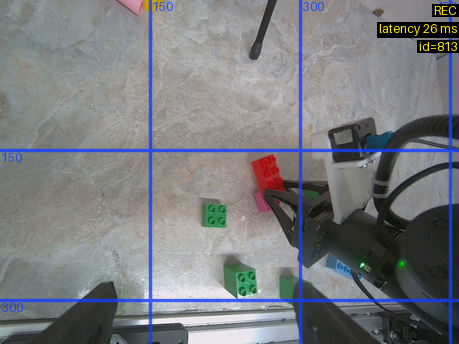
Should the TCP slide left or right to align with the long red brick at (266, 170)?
Pretty sure it's right.
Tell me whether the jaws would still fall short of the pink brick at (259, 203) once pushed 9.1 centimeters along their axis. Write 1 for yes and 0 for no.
1
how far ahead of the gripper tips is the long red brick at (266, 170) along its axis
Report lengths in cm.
About 21.8 centimeters along the axis.
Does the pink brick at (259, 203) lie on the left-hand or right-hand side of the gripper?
The pink brick at (259, 203)? right.
